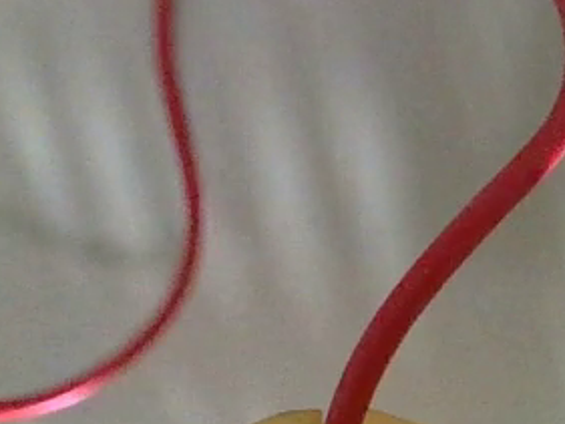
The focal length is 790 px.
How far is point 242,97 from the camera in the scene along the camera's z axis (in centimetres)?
14.6

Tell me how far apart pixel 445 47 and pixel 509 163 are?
0.077 ft

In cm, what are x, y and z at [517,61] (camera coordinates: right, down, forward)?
(4.1, -2.6, 13.3)

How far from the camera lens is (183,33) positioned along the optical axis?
0.148m

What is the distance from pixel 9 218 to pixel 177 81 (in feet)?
0.145

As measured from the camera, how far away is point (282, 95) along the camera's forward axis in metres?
0.144

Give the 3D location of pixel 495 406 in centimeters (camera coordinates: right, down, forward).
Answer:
(3.7, 3.4, 13.8)

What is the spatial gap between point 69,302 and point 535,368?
0.088m

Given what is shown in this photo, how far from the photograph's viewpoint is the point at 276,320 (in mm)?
147

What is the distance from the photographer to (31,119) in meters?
0.156

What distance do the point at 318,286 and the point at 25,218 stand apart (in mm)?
60

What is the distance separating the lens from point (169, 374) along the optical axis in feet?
0.500

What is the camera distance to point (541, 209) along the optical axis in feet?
0.439

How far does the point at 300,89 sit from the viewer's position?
0.469 feet

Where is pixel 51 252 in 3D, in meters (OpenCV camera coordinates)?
(-0.045, 0.008, 0.157)

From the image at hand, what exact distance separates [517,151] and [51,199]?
3.51 inches

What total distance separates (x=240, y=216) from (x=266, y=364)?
0.028 meters

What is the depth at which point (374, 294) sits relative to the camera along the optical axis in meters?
0.142
